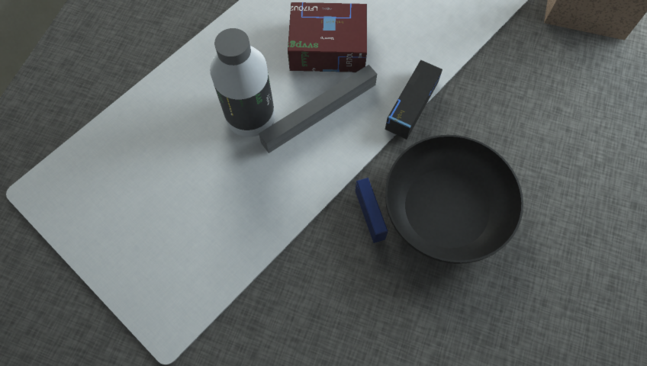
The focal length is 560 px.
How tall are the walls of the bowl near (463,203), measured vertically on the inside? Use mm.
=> 32 millimeters
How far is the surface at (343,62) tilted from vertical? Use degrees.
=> 0°
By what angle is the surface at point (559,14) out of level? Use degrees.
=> 90°
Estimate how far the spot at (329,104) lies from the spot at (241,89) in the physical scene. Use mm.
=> 108 millimeters
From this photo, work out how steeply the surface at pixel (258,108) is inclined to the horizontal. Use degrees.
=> 90°
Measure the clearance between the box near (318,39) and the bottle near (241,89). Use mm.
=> 43 millimeters
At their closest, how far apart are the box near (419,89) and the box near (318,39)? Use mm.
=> 51 millimeters
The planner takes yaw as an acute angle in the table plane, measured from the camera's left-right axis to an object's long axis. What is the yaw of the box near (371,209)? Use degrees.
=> 73°
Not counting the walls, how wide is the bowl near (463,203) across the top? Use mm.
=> 125 millimeters
